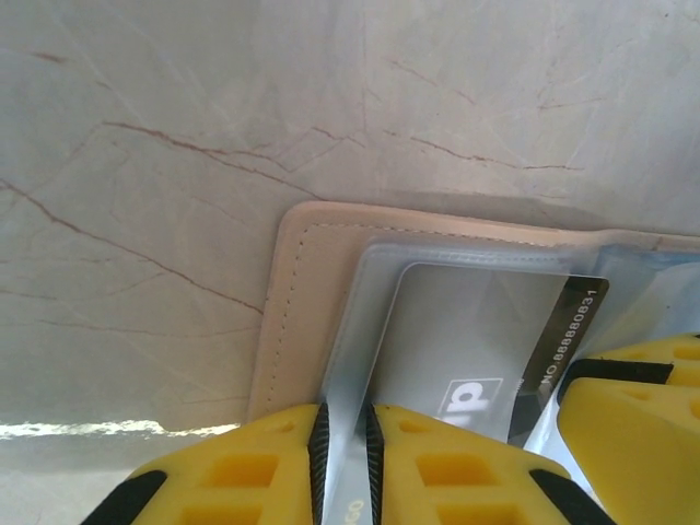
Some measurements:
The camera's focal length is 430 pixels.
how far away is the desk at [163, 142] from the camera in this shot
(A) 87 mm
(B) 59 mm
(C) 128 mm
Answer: (B) 59 mm
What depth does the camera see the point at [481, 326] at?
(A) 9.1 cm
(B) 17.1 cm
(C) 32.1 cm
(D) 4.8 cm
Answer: (A) 9.1 cm
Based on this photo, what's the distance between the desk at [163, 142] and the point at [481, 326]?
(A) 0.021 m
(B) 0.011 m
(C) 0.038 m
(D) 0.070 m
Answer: (D) 0.070 m
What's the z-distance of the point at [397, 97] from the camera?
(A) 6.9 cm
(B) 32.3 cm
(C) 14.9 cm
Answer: (A) 6.9 cm
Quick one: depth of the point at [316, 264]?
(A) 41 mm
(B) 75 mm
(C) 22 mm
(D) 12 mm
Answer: (B) 75 mm
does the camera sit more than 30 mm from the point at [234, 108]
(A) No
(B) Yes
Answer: (B) Yes
